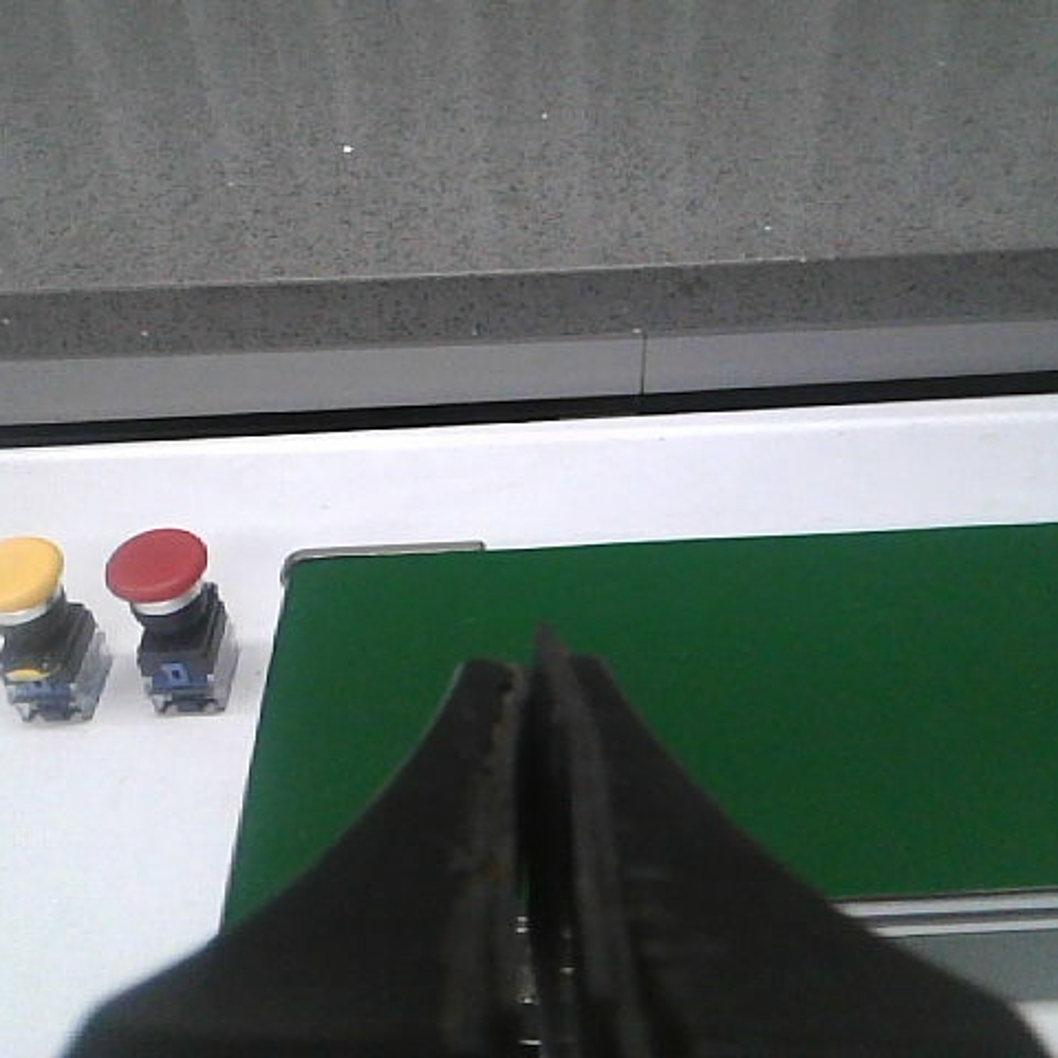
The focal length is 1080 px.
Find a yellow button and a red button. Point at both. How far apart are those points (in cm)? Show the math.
Yellow button: pixel (18, 571), depth ~ 41.6 cm
Red button: pixel (159, 563), depth ~ 41.8 cm
Offset across the image ~ 5.3 cm
Depth offset = 41.8 - 41.6 = 0.2 cm
Total distance = sqrt(offset across the image**2 + depth offset**2) = sqrt(5.3**2 + 0.2**2) = 5.3 cm
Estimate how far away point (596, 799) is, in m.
0.08
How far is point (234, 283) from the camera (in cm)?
53.6
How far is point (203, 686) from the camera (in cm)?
44.4
